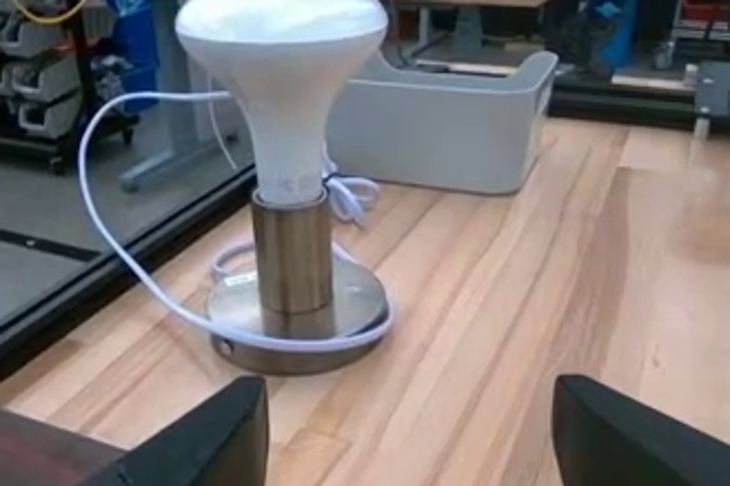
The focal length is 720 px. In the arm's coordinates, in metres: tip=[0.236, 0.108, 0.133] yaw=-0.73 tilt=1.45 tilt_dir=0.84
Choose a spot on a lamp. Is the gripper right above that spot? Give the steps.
Lamp: pixel (280, 36)
Going straight down, the gripper lands: below the picture
Error right in the picture ~ -0.039 m
Error up in the picture ~ 0.217 m
Picture right, in the arm's axes = (cos(yaw), sin(yaw)) = (cos(-0.73), sin(-0.73)) = (0.745, -0.667)
Picture up, in the arm's axes = (-sin(yaw), cos(yaw)) = (0.667, 0.745)
Move = error right * picture right + error up * picture up = -0.039 * (0.745, -0.667) + 0.217 * (0.667, 0.745) = (0.116, 0.188) m
New position = tip + move = (0.236, 0.108) + (0.116, 0.188) = (0.352, 0.296) m
Length of the move = sqrt(0.116**2 + 0.188**2) = 0.221 m
Lined up (within 0.02 m)? 0.221 >= 0.02, so no
